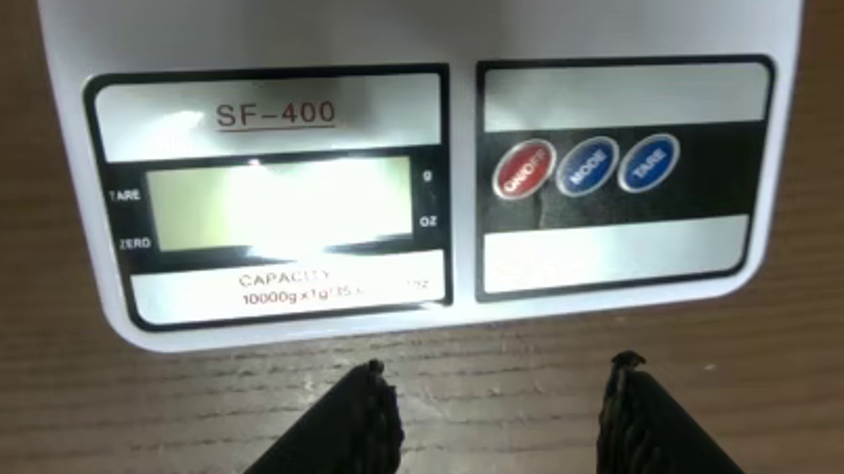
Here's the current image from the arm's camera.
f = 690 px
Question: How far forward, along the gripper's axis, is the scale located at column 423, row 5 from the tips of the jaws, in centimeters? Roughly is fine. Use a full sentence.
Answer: Depth-wise, along the approach, the scale located at column 423, row 5 lies in front of the fingers by 6 centimeters.

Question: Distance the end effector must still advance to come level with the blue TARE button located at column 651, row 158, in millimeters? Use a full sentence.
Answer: The forward distance from the fingertips along the approach axis to the blue TARE button located at column 651, row 158 is 68 millimeters.

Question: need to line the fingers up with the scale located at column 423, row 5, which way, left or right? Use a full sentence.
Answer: Relative to my fingers, the scale located at column 423, row 5 is on my left.

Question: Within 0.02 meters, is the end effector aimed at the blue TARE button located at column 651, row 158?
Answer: No.

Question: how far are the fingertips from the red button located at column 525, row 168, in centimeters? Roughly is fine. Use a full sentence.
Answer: The red button located at column 525, row 168 is located 6 centimeters from the end effector's fingertips.

